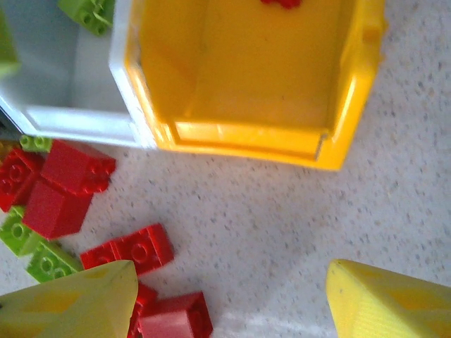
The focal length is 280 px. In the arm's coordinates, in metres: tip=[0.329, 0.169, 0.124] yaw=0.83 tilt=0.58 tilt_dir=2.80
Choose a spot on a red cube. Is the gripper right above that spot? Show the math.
Red cube: at (180, 317)
Going straight down, the gripper lands at: (268, 230)
Gap right in the image ≈ -0.056 m
Gap up in the image ≈ -0.056 m
Image right, in the arm's axes = (cos(yaw), sin(yaw)) = (cos(0.83), sin(0.83)) = (0.675, 0.738)
Image up, in the arm's axes = (-sin(yaw), cos(yaw)) = (-0.738, 0.675)
Move = gap right * image right + gap up * image up = -0.056 * (0.675, 0.738) + (-0.056) * (-0.738, 0.675) = (0.004, -0.079) m
Target = tip + move = (0.329, 0.169) + (0.004, -0.079) = (0.333, 0.090) m
Length of the move = sqrt(0.004^2 + (-0.079)^2) = 0.079 m
Lined up (within 0.02 m)? 0.079 >= 0.02, so no
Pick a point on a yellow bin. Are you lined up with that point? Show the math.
Yellow bin: at (242, 77)
Going straight down, the gripper lands at: (268, 230)
Gap right in the image ≈ -0.016 m
Gap up in the image ≈ 0.112 m
Image right, in the arm's axes = (cos(yaw), sin(yaw)) = (cos(0.83), sin(0.83)) = (0.675, 0.738)
Image up, in the arm's axes = (-sin(yaw), cos(yaw)) = (-0.738, 0.675)
Move = gap right * image right + gap up * image up = -0.016 * (0.675, 0.738) + 0.112 * (-0.738, 0.675) = (-0.093, 0.064) m
Target = tip + move = (0.329, 0.169) + (-0.093, 0.064) = (0.236, 0.233) m
Length of the move = sqrt((-0.093)^2 + 0.064^2) = 0.113 m
Lined up (within 0.02 m)? 0.113 >= 0.02, so no
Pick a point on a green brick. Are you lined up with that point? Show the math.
Green brick: at (17, 236)
Going straight down, the gripper lands at: (268, 230)
Gap right in the image ≈ -0.211 m
Gap up in the image ≈ -0.009 m
Image right, in the arm's axes = (cos(yaw), sin(yaw)) = (cos(0.83), sin(0.83)) = (0.675, 0.738)
Image up, in the arm's axes = (-sin(yaw), cos(yaw)) = (-0.738, 0.675)
Move = gap right * image right + gap up * image up = -0.211 * (0.675, 0.738) + (-0.009) * (-0.738, 0.675) = (-0.136, -0.162) m
Target = tip + move = (0.329, 0.169) + (-0.136, -0.162) = (0.193, 0.007) m
Length of the move = sqrt((-0.136)^2 + (-0.162)^2) = 0.212 m
Lined up (within 0.02 m)? 0.212 >= 0.02, so no
